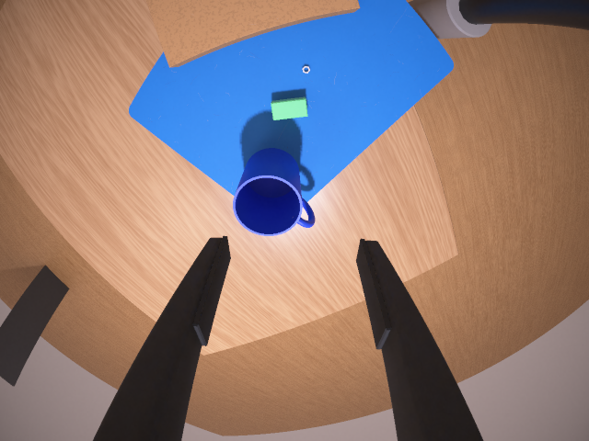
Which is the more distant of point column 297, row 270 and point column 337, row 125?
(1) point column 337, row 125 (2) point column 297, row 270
(2)
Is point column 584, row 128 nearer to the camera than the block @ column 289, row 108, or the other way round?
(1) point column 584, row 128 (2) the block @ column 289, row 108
(2)
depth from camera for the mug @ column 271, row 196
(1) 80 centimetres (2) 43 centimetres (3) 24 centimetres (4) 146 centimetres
(2)
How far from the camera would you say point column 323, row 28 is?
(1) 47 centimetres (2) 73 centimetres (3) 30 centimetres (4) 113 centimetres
(3)
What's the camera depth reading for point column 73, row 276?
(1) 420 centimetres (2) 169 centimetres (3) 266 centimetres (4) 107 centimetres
(2)
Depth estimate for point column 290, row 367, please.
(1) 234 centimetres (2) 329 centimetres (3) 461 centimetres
(1)
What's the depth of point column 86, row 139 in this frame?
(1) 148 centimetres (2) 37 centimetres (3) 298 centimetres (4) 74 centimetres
(2)
